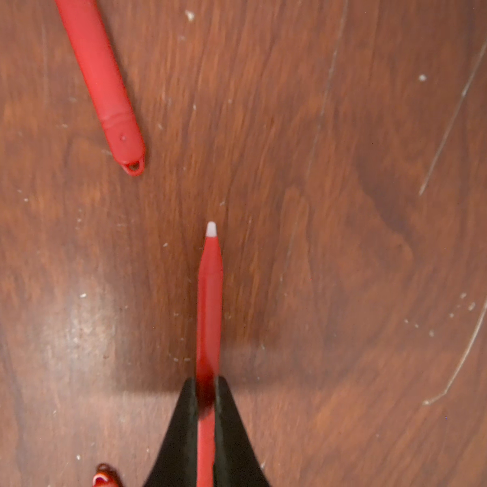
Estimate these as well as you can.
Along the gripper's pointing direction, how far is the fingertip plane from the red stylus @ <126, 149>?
The along-axis distance from the fingertips to the red stylus @ <126, 149> works out to 0.013 m.
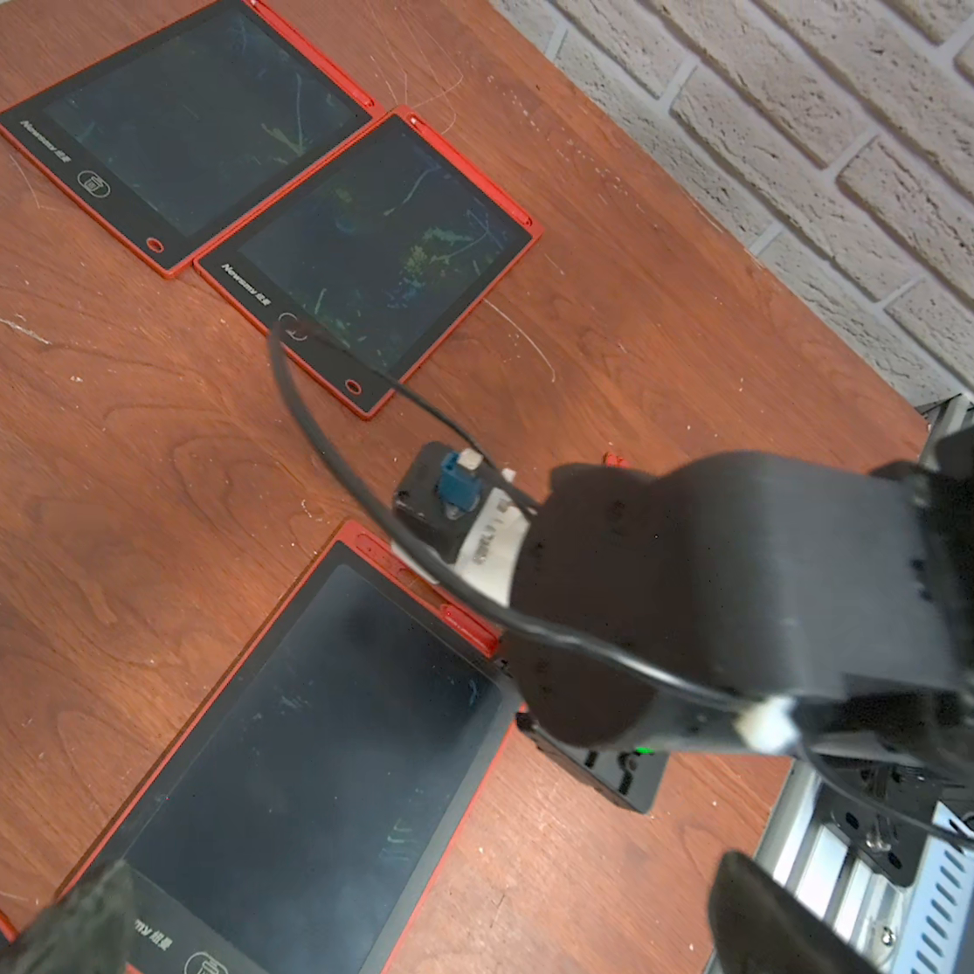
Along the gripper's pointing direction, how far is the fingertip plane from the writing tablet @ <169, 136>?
The along-axis distance from the fingertips to the writing tablet @ <169, 136> works out to 0.394 m.
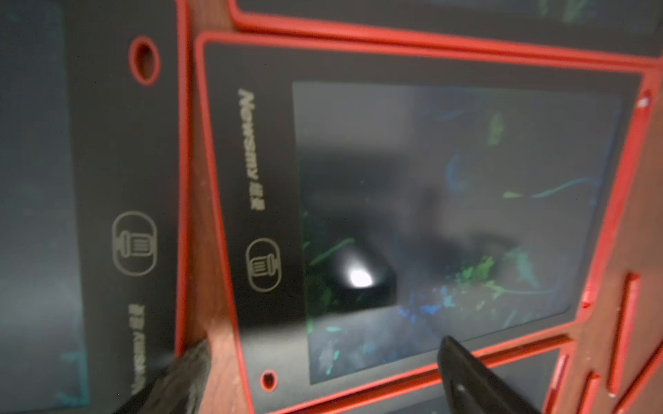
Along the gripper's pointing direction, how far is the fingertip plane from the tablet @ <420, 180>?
The along-axis distance from the fingertips to the tablet @ <420, 180> works out to 0.031 m.
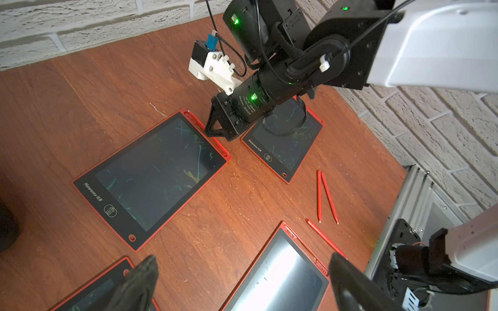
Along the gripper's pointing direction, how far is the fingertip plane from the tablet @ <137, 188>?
The along-axis distance from the fingertips to the tablet @ <137, 188> works out to 0.179 m.
